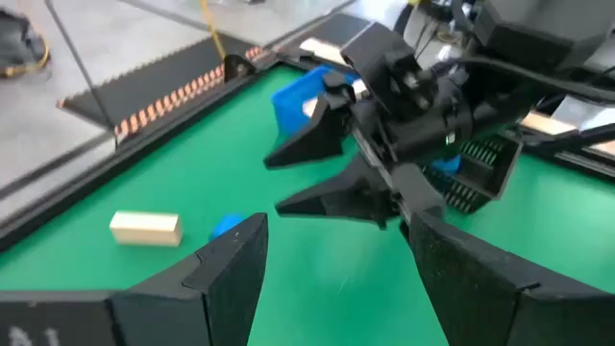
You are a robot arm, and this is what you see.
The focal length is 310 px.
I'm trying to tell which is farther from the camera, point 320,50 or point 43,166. Point 43,166 is further.
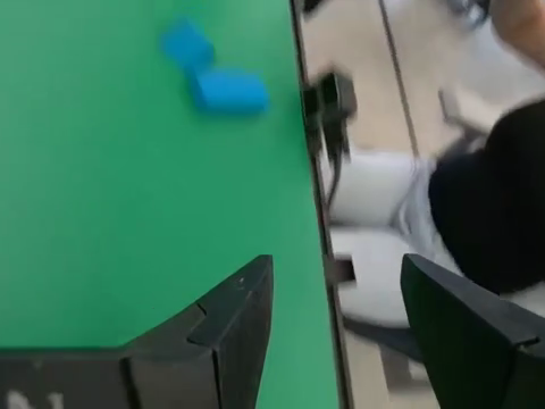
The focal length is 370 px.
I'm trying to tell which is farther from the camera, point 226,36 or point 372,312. Point 372,312 is further.
